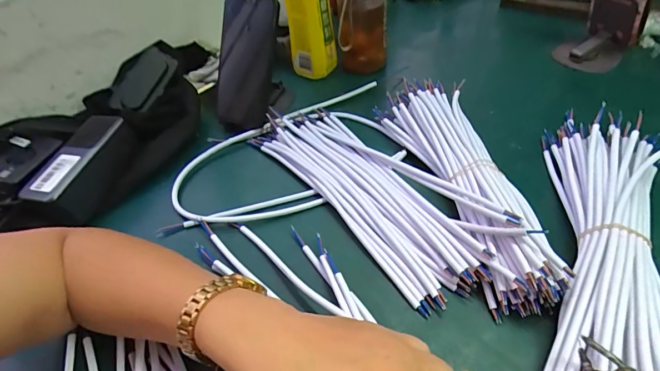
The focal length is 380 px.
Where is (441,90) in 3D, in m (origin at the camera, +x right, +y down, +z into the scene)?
(0.143, -0.121, 0.482)

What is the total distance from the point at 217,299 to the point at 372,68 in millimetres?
475

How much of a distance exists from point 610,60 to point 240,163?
551mm

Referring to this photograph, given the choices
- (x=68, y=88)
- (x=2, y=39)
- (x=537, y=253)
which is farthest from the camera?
(x=68, y=88)

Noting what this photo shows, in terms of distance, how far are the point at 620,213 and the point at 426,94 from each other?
243 millimetres

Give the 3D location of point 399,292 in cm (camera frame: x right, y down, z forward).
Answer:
(6.2, 9.6, 33.7)

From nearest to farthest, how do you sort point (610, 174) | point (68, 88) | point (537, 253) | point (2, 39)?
point (537, 253), point (610, 174), point (2, 39), point (68, 88)

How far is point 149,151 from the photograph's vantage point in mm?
474

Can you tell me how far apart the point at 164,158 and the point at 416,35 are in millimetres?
680

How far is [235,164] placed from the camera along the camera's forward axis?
48.8cm

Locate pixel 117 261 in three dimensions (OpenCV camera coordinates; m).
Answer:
(-0.160, 0.057, 0.284)

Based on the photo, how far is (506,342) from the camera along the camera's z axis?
0.30m

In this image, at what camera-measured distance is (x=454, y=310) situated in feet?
1.06

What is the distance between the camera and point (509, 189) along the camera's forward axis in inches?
14.84

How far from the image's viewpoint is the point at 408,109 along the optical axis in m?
0.48

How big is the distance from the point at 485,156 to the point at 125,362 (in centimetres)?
38.2

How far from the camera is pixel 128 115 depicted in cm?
47.7

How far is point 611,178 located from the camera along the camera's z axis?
0.34m

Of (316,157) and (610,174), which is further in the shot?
(316,157)

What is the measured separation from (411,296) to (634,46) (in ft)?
1.70

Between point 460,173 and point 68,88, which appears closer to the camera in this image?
point 460,173

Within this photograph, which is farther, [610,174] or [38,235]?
[610,174]

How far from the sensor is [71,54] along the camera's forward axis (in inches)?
19.43
